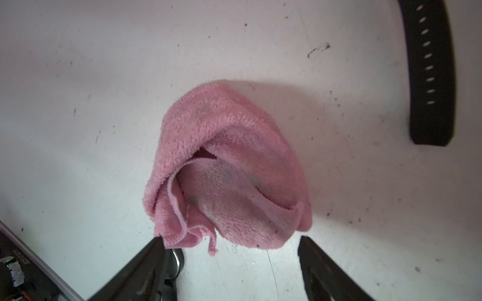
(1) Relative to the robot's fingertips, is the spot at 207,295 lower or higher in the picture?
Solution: Lower.
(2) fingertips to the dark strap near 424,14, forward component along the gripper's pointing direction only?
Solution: 2.7 inches.
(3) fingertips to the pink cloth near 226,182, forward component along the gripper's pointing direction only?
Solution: 1.9 inches.
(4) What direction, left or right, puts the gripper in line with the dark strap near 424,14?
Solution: Right.
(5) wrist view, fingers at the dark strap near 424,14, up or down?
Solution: Up.
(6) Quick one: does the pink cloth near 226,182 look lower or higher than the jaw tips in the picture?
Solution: Higher.
